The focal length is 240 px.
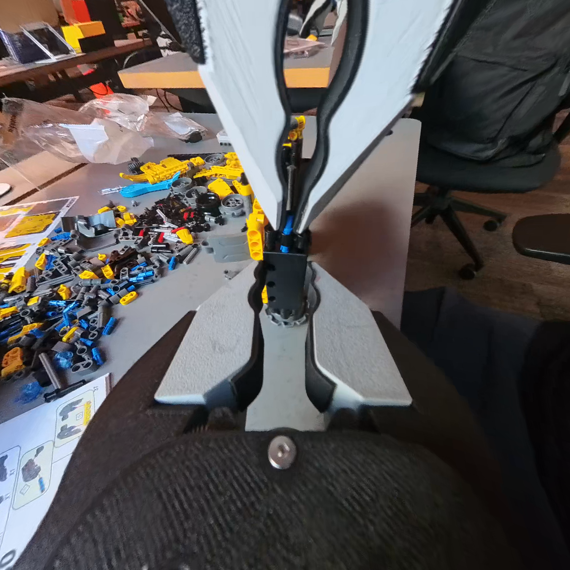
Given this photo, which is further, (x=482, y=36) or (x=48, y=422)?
(x=482, y=36)

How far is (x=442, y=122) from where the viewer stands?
764 mm

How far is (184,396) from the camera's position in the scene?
64 mm

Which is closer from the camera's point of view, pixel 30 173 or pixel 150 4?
pixel 30 173

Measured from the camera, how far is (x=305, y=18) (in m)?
0.608

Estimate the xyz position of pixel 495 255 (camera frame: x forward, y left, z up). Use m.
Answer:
(1.105, -0.973, 0.135)

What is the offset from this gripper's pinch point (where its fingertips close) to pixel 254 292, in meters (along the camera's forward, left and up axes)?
(-0.048, 0.013, -0.018)

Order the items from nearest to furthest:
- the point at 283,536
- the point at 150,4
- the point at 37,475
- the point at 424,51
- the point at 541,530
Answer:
the point at 283,536 < the point at 424,51 < the point at 37,475 < the point at 541,530 < the point at 150,4

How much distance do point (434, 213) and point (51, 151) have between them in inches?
49.31

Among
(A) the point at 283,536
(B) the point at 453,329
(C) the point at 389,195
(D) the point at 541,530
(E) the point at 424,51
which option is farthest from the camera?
(C) the point at 389,195

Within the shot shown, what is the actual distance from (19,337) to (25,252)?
0.158 m

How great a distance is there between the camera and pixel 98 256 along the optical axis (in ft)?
0.919

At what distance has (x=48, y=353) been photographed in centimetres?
20.4

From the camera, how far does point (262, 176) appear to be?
90 millimetres

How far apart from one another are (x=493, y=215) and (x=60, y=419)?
1.553m

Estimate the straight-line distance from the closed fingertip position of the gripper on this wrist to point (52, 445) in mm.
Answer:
196

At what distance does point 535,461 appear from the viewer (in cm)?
19.2

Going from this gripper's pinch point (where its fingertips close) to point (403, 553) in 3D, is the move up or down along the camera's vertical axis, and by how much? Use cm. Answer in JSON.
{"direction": "down", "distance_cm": 5.8}

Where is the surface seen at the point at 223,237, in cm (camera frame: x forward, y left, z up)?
(15.7, 4.0, 3.1)

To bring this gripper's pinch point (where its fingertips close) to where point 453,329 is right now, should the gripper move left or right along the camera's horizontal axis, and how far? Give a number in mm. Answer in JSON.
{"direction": "right", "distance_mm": 203}

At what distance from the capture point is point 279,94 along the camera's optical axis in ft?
0.234

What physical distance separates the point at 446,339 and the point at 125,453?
0.323 metres

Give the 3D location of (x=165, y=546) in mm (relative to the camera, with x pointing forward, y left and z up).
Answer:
(38, 19, -42)

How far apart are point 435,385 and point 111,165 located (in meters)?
0.587

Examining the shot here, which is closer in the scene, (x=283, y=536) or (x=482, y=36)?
(x=283, y=536)

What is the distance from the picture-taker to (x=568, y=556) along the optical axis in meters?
0.159

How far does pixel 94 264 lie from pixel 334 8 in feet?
2.752
